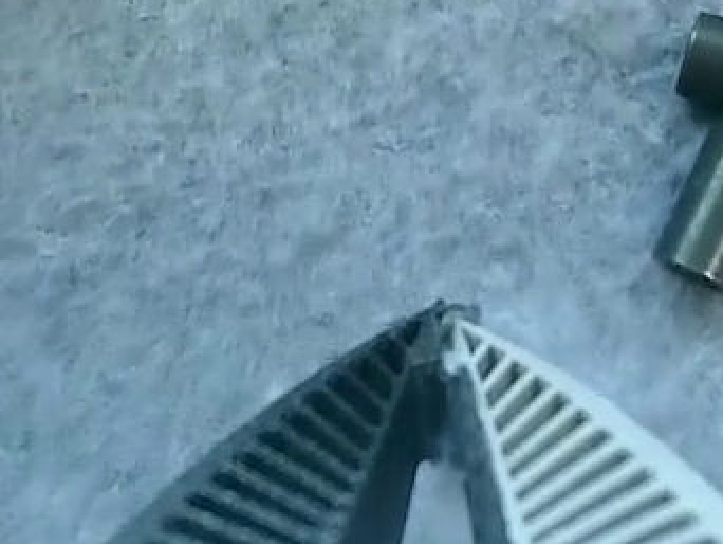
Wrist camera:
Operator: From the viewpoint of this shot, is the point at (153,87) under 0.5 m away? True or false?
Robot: True
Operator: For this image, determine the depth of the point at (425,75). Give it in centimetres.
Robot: 21.6 cm
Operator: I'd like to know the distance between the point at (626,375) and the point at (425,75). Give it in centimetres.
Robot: 8.1 cm
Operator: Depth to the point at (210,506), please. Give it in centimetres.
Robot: 9.7 cm
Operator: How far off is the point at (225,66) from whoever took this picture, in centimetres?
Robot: 23.1 cm
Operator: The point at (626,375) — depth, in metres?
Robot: 0.195 m
